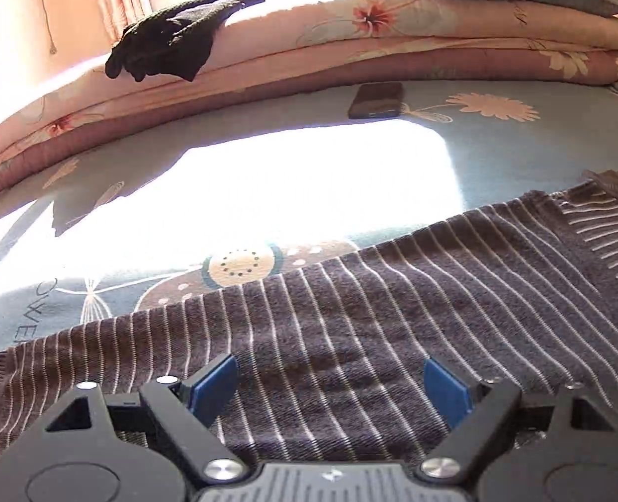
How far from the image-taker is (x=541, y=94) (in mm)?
559

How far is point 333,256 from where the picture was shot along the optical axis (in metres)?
0.276

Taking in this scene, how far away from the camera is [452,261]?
0.245 m

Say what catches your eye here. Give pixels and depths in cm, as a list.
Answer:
- folded pink floral quilt (386, 38): 60.7 cm
- dark flat phone (376, 100): 55.4 cm
- black crumpled garment (177, 38): 49.7 cm

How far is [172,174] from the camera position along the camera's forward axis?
1.462ft

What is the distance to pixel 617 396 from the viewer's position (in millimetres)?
135

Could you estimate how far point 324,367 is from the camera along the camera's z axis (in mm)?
195

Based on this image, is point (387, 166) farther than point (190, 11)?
No

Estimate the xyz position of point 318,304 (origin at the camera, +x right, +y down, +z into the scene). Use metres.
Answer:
(0.006, 0.033, 0.228)

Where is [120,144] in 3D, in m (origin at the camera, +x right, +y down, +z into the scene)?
(-0.362, -0.207, 0.626)

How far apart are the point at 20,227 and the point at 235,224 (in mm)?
397

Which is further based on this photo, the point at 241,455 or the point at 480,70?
the point at 480,70

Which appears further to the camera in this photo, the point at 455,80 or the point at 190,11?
the point at 455,80

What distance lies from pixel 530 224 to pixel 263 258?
21.1cm

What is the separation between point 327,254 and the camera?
27.8 cm

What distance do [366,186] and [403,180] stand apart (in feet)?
0.124

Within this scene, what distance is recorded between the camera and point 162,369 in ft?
0.678

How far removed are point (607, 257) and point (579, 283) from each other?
5.3 cm
